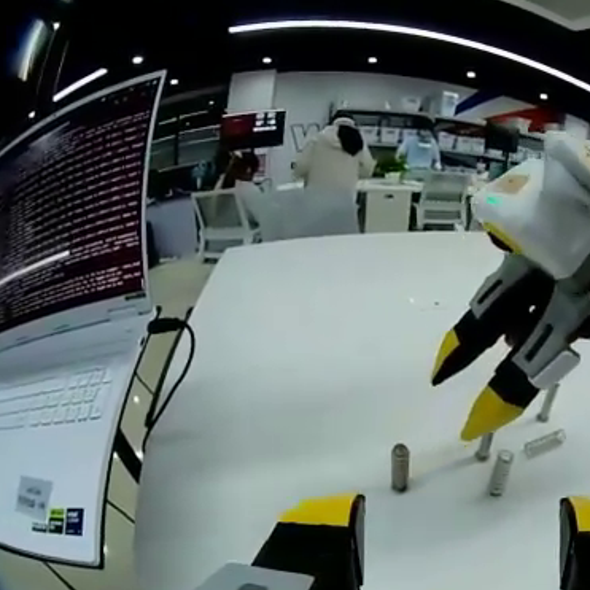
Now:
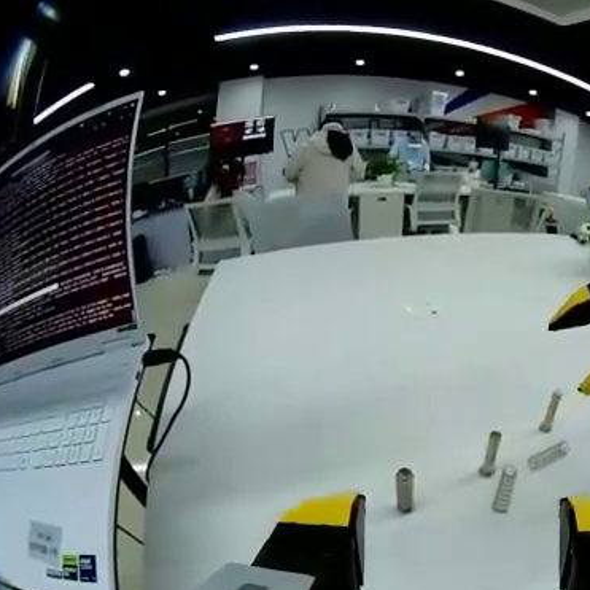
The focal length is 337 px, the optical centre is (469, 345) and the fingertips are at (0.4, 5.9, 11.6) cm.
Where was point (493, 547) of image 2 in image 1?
[489, 534]
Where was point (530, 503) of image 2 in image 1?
[526, 488]
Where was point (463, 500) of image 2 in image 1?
[459, 482]
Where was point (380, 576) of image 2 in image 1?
[374, 554]
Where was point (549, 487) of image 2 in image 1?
[545, 473]
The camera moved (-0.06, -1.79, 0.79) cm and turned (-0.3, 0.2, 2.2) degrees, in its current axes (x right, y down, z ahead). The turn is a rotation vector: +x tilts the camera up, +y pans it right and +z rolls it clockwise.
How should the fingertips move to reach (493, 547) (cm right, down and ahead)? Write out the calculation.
In image 1: (489, 534)
Lens distortion: too large to triangulate
Estimated depth: about 26.1 cm
Right of the camera: about 2.2 cm
Down from the camera: about 18.0 cm
Offset = (right, down, depth) - fingertips = (2.2, 18.0, 26.1) - (0.4, 5.9, 11.6) = (1.8, 12.1, 14.5) cm
If I closed now, would that point be between the fingertips? no
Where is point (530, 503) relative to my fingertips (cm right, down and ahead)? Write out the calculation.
In image 1: (526, 488)
Lens distortion: too large to triangulate
Estimated depth: about 30.6 cm
Right of the camera: about 6.1 cm
Down from the camera: about 15.7 cm
Offset = (right, down, depth) - fingertips = (6.1, 15.7, 30.6) - (0.4, 5.9, 11.6) = (5.7, 9.8, 19.0) cm
If I closed now, would that point be between the fingertips? no
